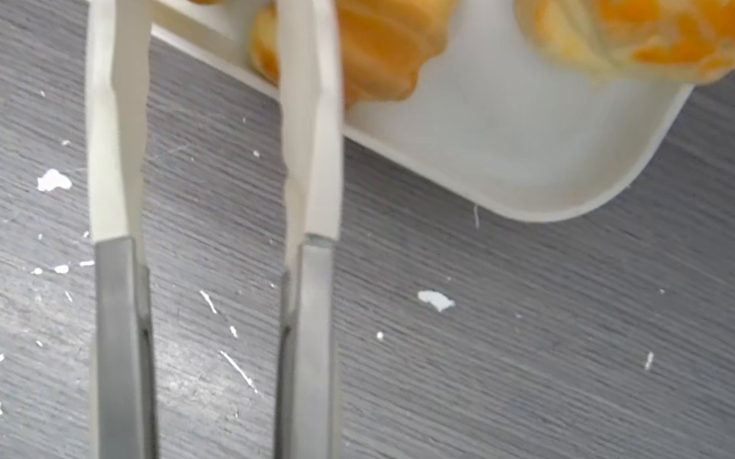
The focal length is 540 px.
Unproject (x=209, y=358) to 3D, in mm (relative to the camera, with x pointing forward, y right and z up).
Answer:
(184, -57, -43)

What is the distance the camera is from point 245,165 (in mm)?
174

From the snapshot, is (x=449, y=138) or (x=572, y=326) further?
(x=572, y=326)

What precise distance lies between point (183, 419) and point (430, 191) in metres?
0.115

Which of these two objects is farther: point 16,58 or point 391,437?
point 391,437

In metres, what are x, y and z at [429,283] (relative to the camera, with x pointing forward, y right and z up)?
(0.200, 0.019, -0.018)

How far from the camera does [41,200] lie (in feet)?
0.519

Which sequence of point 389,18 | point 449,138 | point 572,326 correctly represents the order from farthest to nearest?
1. point 572,326
2. point 449,138
3. point 389,18

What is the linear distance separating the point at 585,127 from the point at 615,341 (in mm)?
74

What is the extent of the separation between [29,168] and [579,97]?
0.181 m

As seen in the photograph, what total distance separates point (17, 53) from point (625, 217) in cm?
20.9

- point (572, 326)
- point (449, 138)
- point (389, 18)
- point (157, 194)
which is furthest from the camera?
point (572, 326)

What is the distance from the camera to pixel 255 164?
0.175 m

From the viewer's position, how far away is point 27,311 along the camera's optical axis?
0.536 ft

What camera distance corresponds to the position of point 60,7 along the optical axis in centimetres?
14.9

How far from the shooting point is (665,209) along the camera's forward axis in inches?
8.55

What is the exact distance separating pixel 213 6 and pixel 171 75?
0.024 meters

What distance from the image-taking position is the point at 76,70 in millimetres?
154

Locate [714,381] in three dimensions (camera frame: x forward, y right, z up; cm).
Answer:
(23.6, 12.0, -5.2)

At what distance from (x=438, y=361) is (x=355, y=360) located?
0.030 m

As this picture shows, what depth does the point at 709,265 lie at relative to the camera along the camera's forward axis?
226 millimetres

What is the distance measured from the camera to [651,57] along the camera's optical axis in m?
0.154

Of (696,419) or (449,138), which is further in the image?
(696,419)
